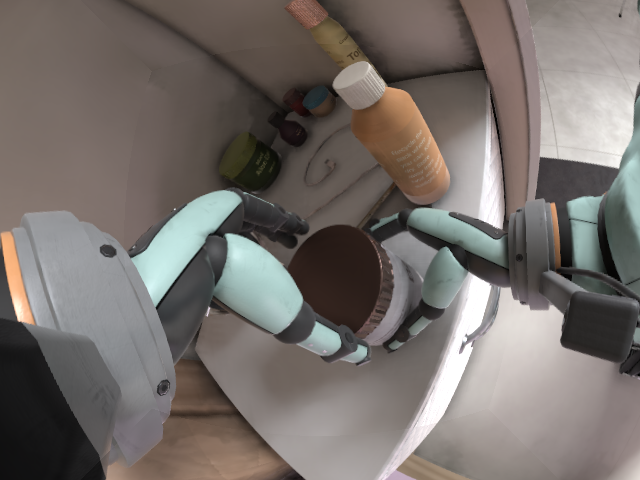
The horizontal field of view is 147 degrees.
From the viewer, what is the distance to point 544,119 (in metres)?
0.50

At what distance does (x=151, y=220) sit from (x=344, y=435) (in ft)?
1.44

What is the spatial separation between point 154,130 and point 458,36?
19.54 inches

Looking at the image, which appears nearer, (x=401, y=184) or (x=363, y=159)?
(x=401, y=184)

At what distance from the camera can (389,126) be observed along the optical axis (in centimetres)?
15.3

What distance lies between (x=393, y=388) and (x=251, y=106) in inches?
21.74

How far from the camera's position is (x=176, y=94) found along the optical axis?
0.36m

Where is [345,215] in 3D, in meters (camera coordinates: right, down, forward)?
(0.031, -0.030, 0.306)

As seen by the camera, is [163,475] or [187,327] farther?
[163,475]

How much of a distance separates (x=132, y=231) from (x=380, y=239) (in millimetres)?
409

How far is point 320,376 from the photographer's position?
0.25m

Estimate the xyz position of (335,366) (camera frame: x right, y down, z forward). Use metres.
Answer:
(0.016, 0.134, 0.241)

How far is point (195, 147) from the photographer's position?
0.41m

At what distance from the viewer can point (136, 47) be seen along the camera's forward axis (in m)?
0.27

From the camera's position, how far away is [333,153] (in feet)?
1.19

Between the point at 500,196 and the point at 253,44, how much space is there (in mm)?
539

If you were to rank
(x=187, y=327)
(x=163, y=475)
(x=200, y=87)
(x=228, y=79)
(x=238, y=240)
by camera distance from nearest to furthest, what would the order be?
(x=187, y=327), (x=238, y=240), (x=163, y=475), (x=200, y=87), (x=228, y=79)

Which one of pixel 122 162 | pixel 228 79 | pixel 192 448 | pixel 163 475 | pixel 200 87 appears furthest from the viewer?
pixel 228 79

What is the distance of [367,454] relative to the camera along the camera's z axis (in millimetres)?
178

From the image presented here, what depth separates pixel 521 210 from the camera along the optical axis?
0.11 metres

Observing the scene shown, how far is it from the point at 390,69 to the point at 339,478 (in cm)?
54.9

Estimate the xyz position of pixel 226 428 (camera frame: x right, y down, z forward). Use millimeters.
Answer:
(-149, 300, 298)

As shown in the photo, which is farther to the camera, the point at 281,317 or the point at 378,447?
the point at 378,447
